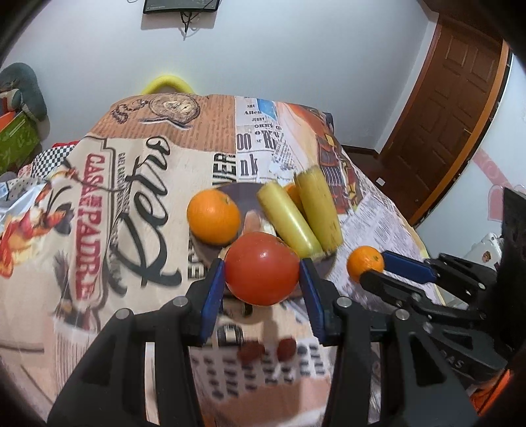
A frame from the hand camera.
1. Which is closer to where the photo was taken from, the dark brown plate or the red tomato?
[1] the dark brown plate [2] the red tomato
2
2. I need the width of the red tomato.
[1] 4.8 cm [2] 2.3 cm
1
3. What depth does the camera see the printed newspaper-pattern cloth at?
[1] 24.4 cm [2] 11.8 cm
1
